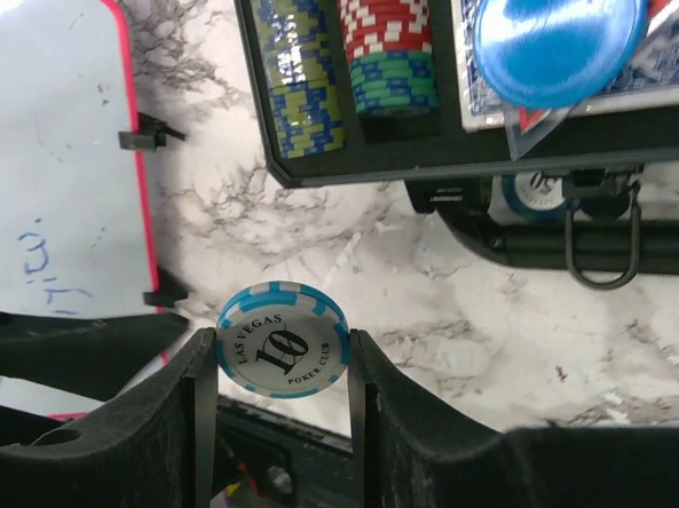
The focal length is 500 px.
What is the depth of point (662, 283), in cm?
22.3
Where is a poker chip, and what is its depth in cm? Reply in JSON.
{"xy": [281, 326], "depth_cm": 14.2}
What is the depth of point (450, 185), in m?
0.22
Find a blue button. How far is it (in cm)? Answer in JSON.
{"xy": [554, 45], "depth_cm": 15.4}
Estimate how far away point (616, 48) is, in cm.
14.4
